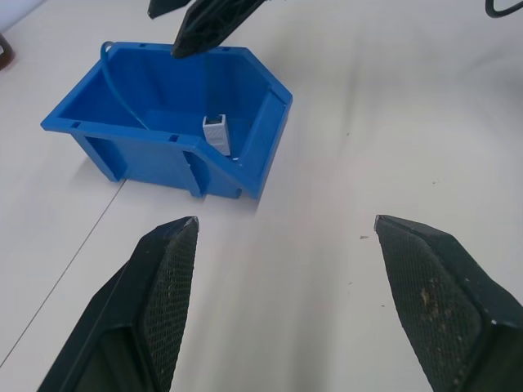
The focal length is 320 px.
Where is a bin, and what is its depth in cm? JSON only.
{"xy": [244, 97], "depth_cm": 31.2}
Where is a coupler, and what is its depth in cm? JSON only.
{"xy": [216, 134], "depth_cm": 30.2}
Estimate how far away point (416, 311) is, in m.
0.078
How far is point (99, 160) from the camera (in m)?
0.288
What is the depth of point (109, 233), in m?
0.279
